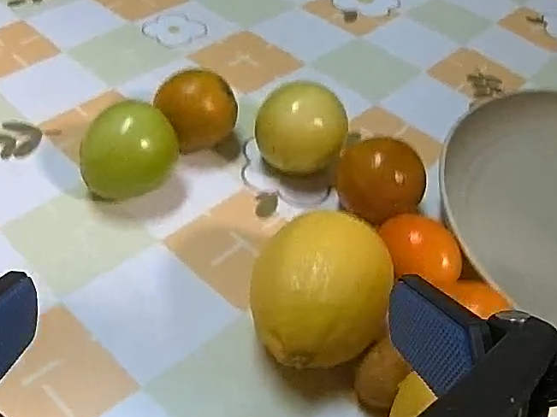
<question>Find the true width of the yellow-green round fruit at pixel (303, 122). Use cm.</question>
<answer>4.6 cm</answer>
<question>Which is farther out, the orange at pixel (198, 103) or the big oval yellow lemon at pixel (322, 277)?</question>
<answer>the orange</answer>
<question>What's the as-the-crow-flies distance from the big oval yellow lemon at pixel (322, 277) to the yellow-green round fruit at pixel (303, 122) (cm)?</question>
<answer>10.5 cm</answer>
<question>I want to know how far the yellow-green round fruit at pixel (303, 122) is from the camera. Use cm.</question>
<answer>31.0 cm</answer>
